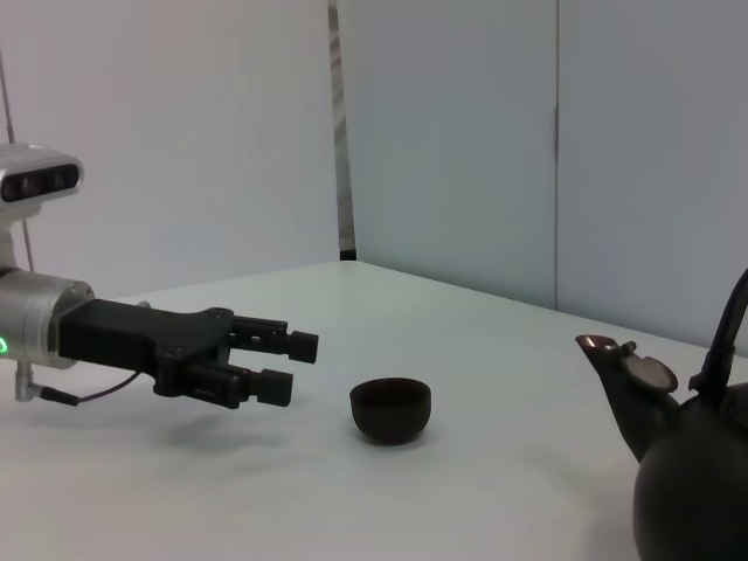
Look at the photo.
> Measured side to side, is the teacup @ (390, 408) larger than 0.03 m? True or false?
True
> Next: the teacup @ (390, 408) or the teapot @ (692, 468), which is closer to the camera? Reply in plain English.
It looks like the teapot is nearer.
